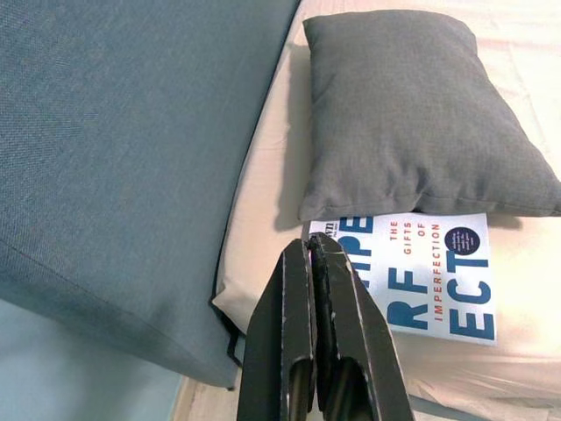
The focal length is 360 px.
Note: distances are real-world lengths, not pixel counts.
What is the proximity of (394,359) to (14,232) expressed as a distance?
7.70 inches

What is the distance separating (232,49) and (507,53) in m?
0.47

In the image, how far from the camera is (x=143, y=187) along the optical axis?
0.28m

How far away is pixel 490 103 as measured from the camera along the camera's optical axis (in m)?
0.40

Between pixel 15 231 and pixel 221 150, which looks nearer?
pixel 15 231

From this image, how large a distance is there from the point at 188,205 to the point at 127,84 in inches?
5.68

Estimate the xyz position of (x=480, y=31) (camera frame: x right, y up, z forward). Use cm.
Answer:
(35.5, 32.1, 63.1)

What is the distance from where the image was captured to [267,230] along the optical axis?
17.98 inches

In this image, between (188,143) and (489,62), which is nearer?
(188,143)

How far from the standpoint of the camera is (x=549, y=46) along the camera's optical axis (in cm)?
58.4

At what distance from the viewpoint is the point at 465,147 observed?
369 millimetres

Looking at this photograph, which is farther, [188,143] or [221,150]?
[221,150]

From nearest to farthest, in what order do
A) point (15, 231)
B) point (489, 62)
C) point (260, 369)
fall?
point (260, 369) < point (15, 231) < point (489, 62)

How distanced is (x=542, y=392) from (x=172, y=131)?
0.44 meters

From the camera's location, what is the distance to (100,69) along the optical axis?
0.714ft

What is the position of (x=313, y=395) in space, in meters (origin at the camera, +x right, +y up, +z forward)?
(0.006, -0.037, 0.072)

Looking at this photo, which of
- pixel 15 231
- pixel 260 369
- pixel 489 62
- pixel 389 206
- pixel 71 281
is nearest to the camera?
pixel 260 369

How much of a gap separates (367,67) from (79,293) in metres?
0.39

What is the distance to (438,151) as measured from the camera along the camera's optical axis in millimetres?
372

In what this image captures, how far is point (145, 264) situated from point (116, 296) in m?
0.04

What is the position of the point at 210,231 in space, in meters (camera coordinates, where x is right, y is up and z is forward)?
(-0.086, -0.026, 0.431)

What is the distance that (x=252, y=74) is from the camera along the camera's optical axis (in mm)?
516

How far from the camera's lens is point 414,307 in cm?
37.4
